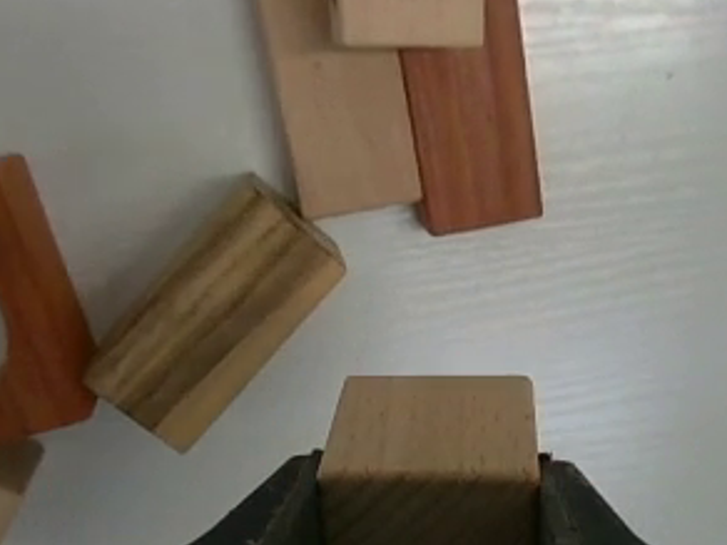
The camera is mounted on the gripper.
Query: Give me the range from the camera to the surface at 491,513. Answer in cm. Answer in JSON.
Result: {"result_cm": 12.4}
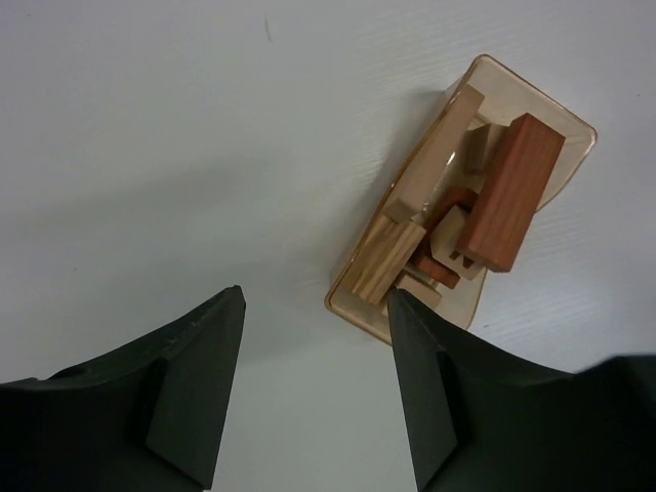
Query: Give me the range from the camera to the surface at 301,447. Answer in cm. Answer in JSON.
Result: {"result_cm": 30.8}
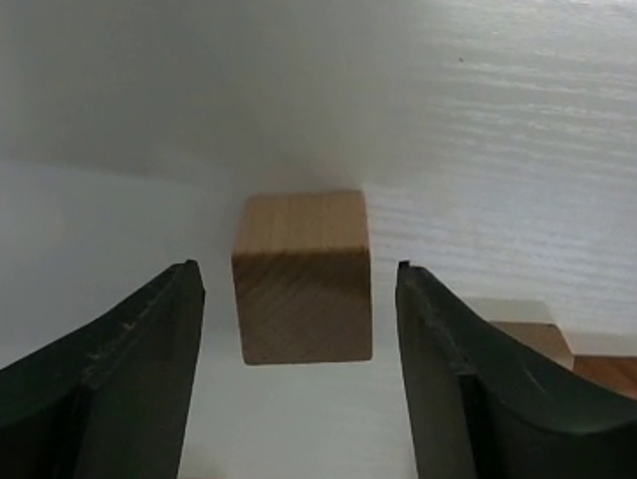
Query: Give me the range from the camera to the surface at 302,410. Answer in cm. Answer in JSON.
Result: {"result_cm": 20.5}
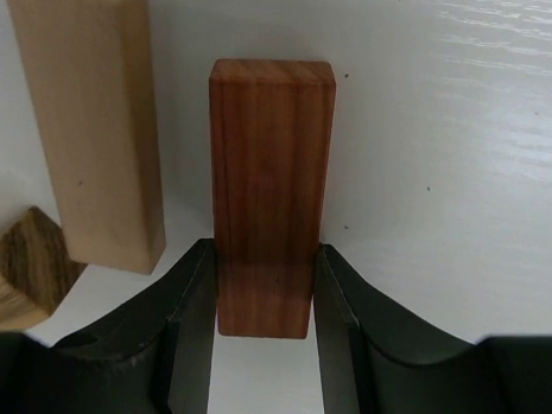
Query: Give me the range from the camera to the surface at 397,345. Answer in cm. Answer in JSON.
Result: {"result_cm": 6.7}
